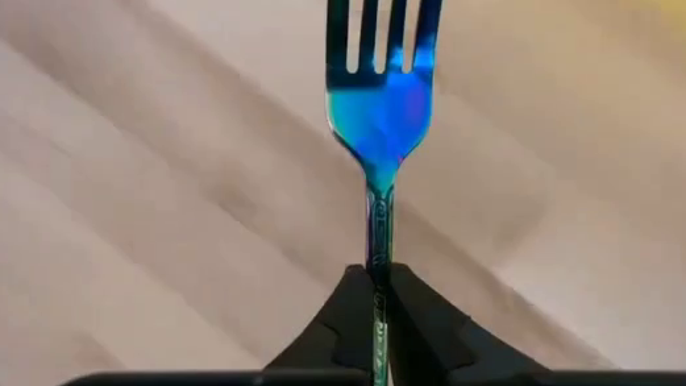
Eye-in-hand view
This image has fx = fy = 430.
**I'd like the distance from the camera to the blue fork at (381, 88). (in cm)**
approximately 9.7 cm

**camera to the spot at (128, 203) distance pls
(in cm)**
approximately 17.4 cm

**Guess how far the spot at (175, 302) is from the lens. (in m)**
approximately 0.176 m

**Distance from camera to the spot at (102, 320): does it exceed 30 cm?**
no

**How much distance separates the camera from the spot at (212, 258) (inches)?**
approximately 6.8 in

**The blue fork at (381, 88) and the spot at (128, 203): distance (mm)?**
approximately 126 mm

